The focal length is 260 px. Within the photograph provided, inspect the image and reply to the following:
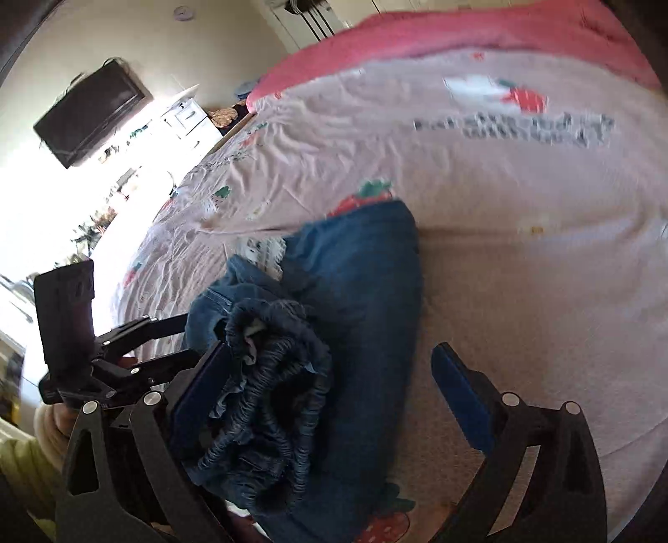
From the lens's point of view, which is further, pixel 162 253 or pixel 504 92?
pixel 162 253

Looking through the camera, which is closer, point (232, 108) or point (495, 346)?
point (495, 346)

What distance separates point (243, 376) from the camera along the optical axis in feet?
0.366

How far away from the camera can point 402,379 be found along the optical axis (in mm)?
116

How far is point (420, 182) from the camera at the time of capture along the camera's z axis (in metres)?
0.208

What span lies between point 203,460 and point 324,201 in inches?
9.77

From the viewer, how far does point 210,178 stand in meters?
0.528

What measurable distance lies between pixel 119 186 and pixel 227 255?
148.1cm

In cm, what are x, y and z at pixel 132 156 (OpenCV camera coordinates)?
(-121.9, -72.8, 108.9)

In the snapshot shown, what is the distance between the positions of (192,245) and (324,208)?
0.803 ft

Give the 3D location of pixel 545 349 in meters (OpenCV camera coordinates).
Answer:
(0.109, 0.038, 0.093)

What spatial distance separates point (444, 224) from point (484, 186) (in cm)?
5.4

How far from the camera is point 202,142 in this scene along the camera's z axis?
139.1 centimetres

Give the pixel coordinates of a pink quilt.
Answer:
(459, 29)

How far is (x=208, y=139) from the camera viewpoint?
1418 mm

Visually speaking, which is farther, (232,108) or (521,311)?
(232,108)

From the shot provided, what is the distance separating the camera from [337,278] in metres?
0.149

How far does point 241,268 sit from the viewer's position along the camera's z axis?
0.606ft
